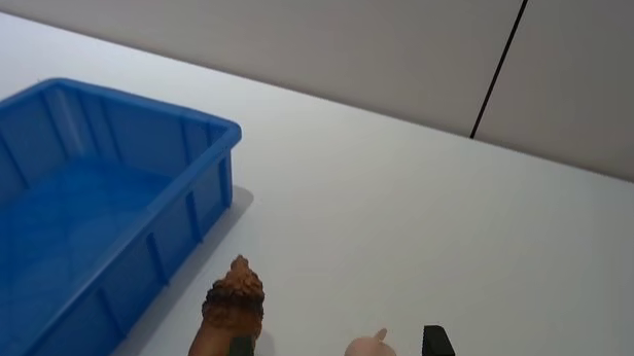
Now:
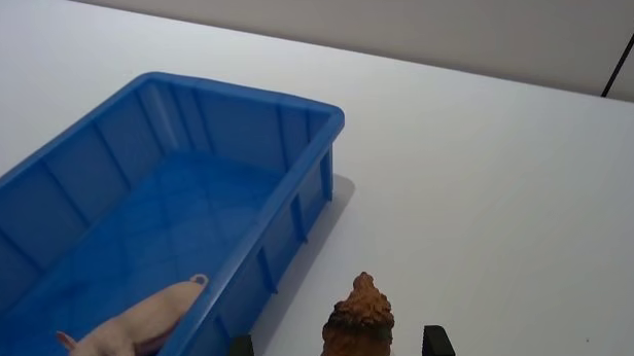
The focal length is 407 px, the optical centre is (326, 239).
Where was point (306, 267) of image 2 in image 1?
[200, 264]
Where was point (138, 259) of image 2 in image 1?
[28, 254]
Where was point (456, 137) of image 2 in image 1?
[348, 161]
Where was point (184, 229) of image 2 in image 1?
[81, 228]
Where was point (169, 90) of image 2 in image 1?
[76, 96]
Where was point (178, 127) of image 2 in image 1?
[84, 132]
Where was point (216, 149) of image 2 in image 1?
[122, 157]
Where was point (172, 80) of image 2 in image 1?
[80, 87]
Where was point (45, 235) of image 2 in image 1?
out of view
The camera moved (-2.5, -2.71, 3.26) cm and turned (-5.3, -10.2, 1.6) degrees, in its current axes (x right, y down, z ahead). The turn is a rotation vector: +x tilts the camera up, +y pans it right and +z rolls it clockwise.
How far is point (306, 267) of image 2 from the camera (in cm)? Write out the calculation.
In image 1: (200, 264)
Lens distortion: small
Without the rotation = (200, 264) rotated by (5.3, 10.2, -1.6) degrees = (276, 228)
Shift in y = 228 - 267 = -39 px
Pixels from centre = 228 - 239 = -11 px
Depth = (focal length * move down - pixels from centre * move ahead) / shift = (407 * (-2.71) - (-11) * 3.26) / (-39) = (-1102.97 - (-35.86)) / (-39) = -1067.11 / (-39) = 27.4 cm
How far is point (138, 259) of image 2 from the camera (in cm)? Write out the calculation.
In image 1: (28, 254)
Lens distortion: small
Without the rotation = (28, 254) rotated by (5.3, 10.2, -1.6) degrees = (127, 223)
Shift in y = 223 - 259 = -36 px
Pixels from centre = 223 - 239 = -16 px
Depth = (focal length * move down - pixels from centre * move ahead) / shift = (407 * (-2.71) - (-16) * 3.26) / (-36) = (-1102.97 - (-52.16)) / (-36) = -1050.81 / (-36) = 29.2 cm
